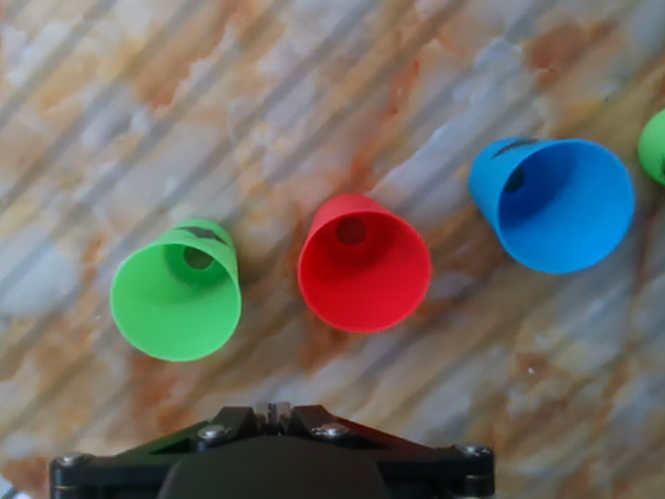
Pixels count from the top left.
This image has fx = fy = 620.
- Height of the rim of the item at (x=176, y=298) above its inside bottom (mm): 94 mm
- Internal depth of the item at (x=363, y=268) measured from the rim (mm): 92 mm
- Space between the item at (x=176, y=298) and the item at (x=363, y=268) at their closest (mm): 36 mm
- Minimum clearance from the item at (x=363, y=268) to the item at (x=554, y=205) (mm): 36 mm
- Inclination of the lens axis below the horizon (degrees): 73°
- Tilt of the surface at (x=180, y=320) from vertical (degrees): 6°
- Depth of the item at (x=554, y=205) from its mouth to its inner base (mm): 92 mm
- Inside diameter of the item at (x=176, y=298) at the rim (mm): 66 mm
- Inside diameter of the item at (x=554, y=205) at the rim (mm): 69 mm
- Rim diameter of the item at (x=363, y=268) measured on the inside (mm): 69 mm
